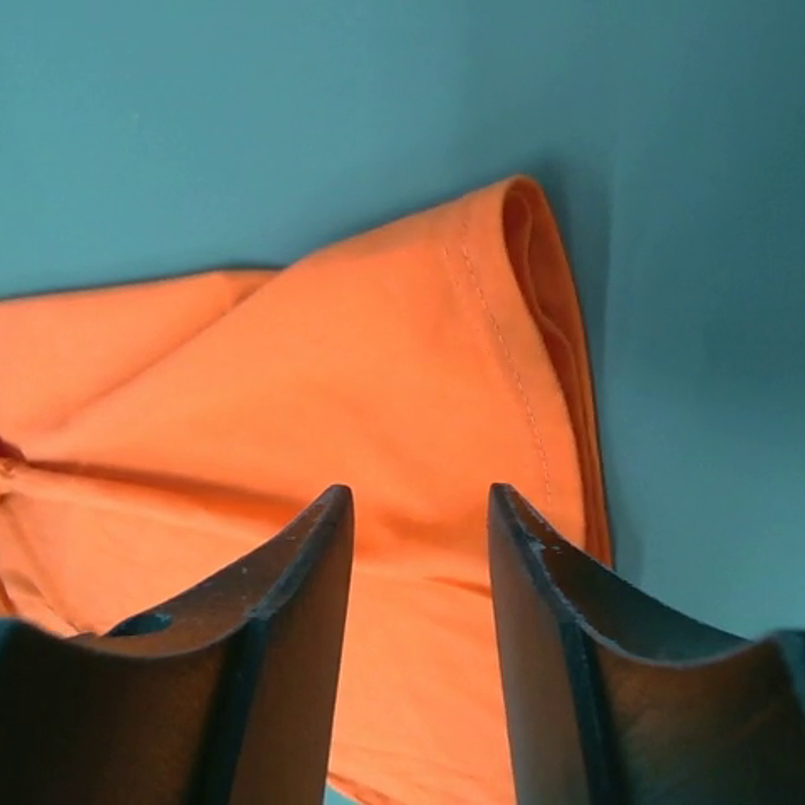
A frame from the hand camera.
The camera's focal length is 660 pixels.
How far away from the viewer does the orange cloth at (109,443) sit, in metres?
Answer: 0.336 m
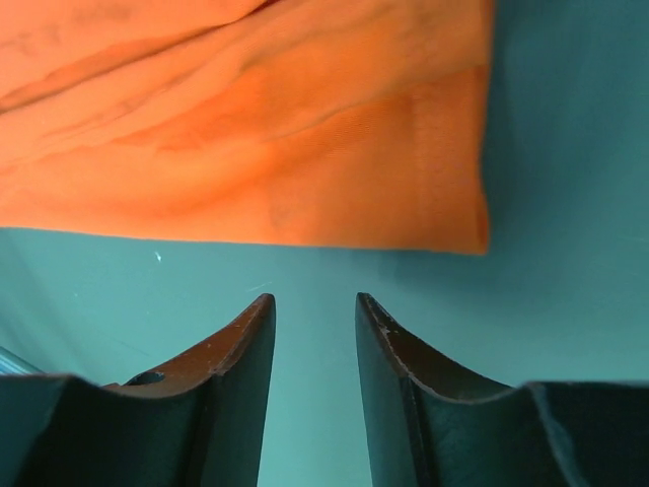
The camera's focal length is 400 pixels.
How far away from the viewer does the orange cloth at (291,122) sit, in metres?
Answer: 0.128 m
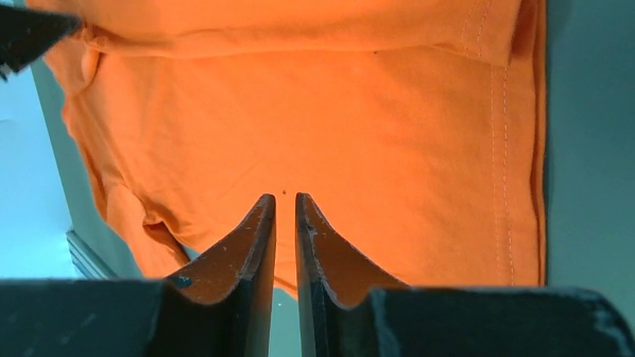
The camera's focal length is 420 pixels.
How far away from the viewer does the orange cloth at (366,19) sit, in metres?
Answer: 0.207 m
